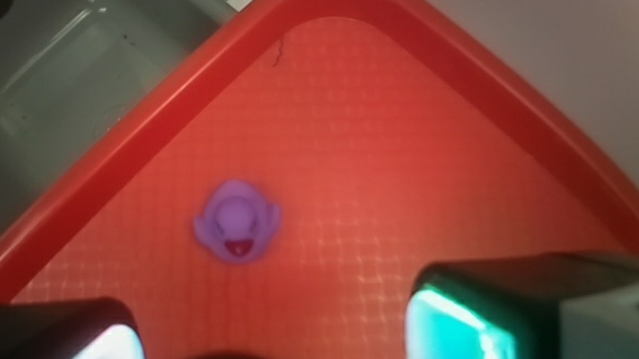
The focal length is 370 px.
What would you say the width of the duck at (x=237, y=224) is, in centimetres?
3 centimetres
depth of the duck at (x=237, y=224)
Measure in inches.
6 inches
